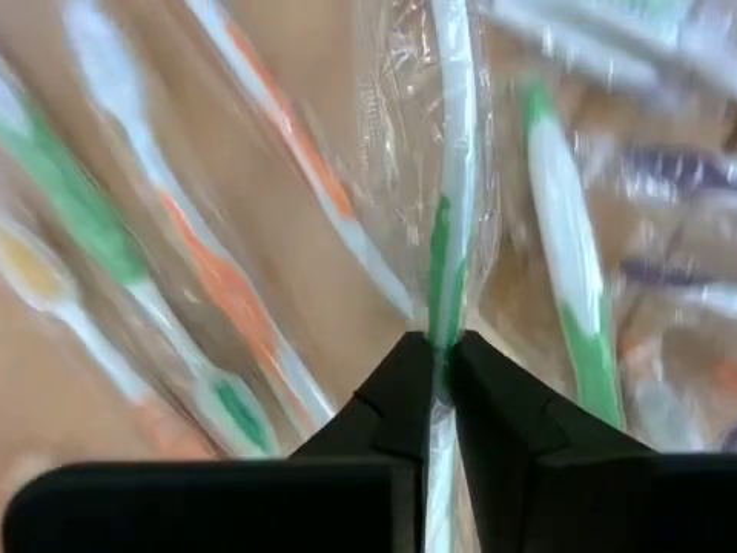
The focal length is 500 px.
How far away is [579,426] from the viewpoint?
0.064m

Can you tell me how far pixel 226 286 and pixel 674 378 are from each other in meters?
0.134

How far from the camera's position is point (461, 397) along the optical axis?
9.2cm

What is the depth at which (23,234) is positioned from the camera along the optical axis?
15.1 centimetres

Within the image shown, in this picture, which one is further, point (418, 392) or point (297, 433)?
point (297, 433)

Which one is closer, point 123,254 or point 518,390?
point 518,390

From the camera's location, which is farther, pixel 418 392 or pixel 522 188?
pixel 522 188

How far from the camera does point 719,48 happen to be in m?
0.127

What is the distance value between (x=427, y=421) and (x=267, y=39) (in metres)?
0.116

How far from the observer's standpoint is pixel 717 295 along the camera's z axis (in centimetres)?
13.7

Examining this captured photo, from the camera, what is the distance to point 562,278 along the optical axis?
134 mm

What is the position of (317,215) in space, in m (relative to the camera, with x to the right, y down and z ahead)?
(-0.014, -0.017, 0.144)

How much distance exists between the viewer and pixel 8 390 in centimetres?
15.6

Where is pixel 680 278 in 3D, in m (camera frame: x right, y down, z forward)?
(0.091, 0.001, 0.139)

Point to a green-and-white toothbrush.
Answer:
[447,231]

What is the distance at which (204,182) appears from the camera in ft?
0.477

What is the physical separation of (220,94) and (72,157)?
4.6 centimetres

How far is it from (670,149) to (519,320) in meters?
0.064
